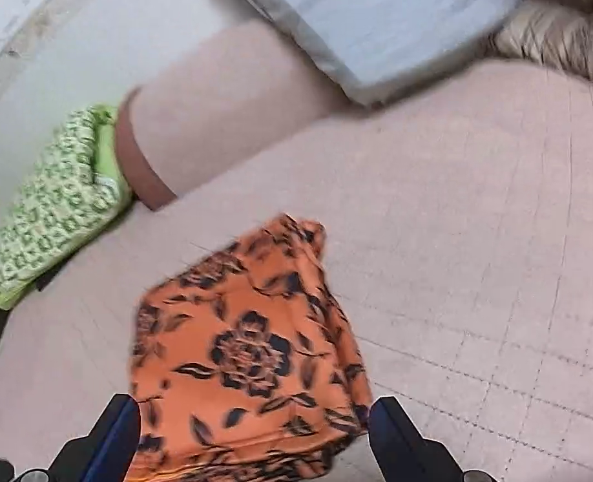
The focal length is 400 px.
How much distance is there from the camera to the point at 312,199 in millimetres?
516

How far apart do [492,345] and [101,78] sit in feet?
3.41

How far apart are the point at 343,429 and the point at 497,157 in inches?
13.19

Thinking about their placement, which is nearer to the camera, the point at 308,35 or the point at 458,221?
the point at 458,221

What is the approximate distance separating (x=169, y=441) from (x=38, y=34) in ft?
3.43

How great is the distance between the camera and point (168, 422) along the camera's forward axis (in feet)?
0.96

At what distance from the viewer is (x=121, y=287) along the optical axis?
0.60 m

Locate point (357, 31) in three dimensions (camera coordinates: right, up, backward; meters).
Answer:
(0.098, 0.312, -0.525)

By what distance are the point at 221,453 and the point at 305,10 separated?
60.0 cm

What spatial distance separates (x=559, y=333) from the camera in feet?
0.79

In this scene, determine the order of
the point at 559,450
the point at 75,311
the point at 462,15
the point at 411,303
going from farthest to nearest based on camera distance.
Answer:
the point at 75,311 → the point at 462,15 → the point at 411,303 → the point at 559,450

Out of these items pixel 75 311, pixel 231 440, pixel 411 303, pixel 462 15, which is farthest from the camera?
pixel 75 311

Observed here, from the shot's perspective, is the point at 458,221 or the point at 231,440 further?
the point at 458,221

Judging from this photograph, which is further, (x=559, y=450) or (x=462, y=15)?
(x=462, y=15)

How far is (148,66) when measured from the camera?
892 millimetres

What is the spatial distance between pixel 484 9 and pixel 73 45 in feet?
3.05

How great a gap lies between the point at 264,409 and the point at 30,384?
0.53m

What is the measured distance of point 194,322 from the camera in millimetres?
347

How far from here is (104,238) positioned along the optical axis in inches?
30.48

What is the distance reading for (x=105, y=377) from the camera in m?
0.46

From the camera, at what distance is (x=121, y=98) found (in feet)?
3.07

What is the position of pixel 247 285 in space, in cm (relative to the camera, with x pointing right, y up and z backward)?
(-4.4, -3.9, -34.7)

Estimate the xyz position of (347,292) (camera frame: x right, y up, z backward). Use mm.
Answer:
(49, -48, -374)
